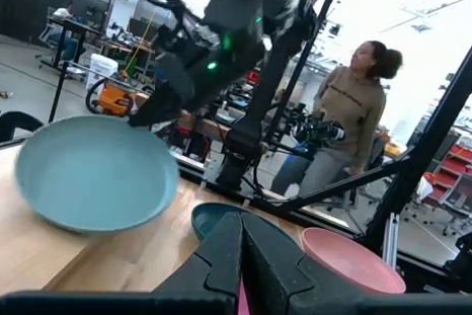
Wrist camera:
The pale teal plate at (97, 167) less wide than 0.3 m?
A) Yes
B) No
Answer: A) Yes
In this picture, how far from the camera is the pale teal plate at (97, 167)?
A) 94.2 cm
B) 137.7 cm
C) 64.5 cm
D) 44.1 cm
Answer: D) 44.1 cm
